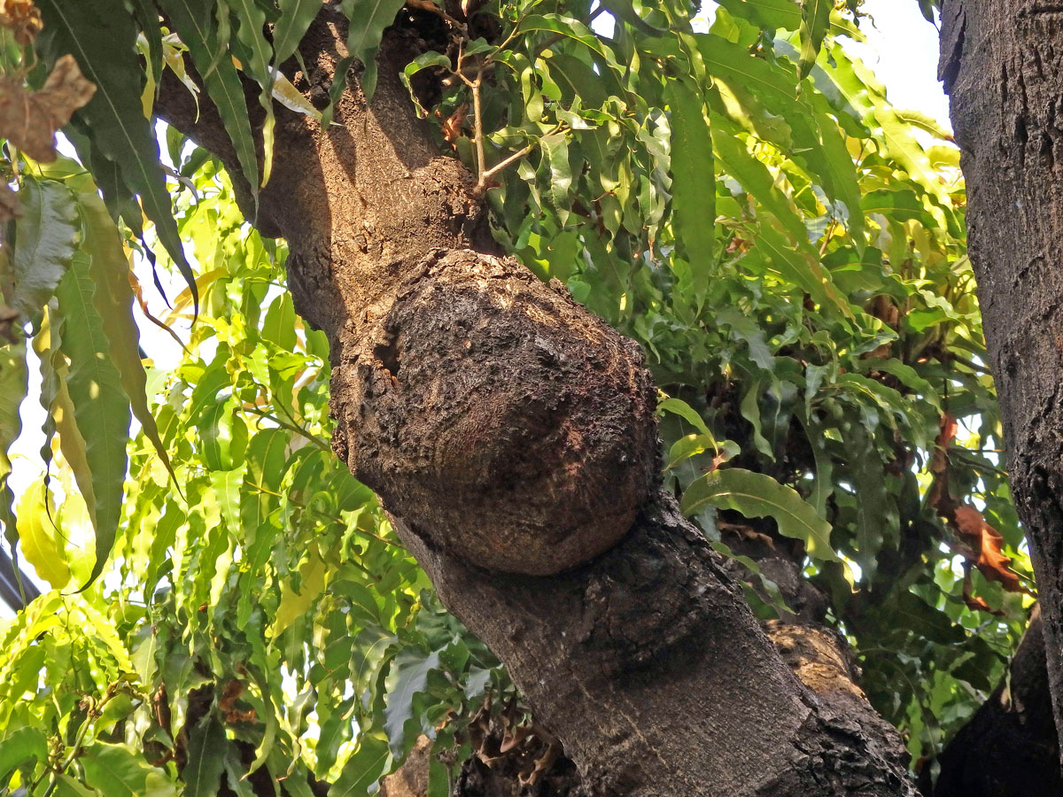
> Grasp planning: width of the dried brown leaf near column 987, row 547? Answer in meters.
0.034 meters
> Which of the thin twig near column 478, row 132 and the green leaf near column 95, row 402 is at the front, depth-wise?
the green leaf
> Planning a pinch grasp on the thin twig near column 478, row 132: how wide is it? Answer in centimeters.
0.7 centimeters
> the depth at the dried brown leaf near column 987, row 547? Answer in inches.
59.6 inches
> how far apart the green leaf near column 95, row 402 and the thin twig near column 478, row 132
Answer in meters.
0.338 meters
